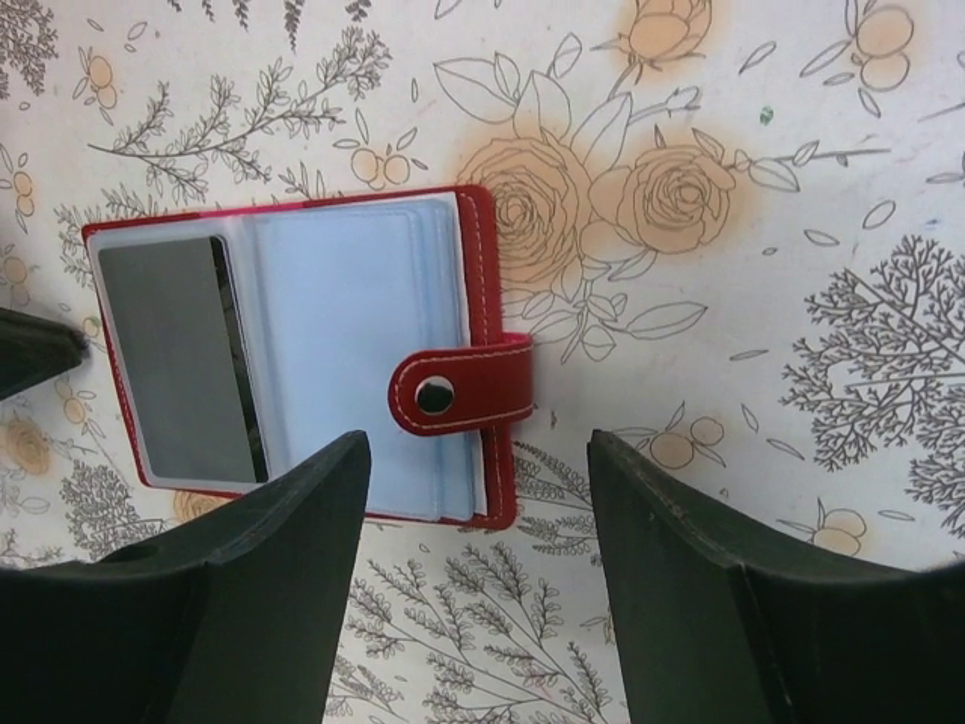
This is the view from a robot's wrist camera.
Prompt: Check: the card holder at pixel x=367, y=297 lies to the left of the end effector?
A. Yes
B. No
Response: A

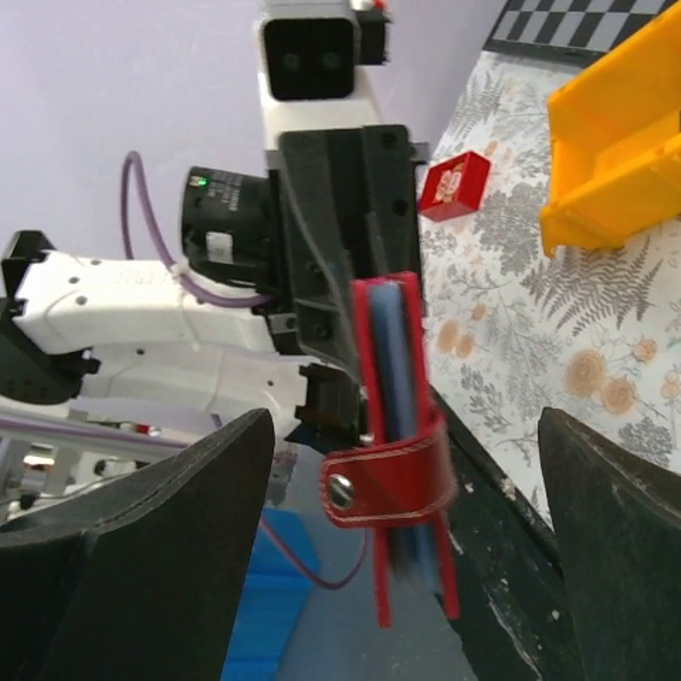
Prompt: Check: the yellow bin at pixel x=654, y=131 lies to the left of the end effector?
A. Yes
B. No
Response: B

